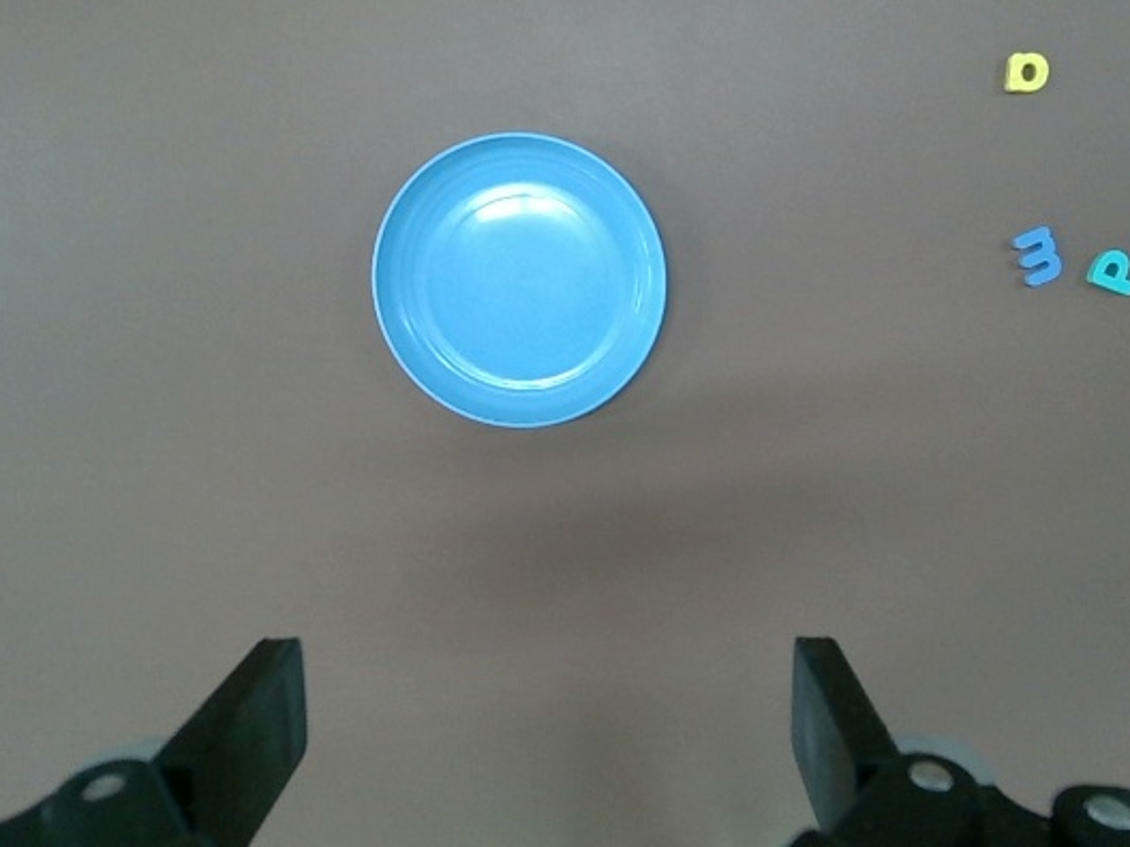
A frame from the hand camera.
The camera is separated from the blue plate located at column 518, row 279 by 572 millimeters.
Measured across, the blue plate located at column 518, row 279 comes to 198 millimeters.
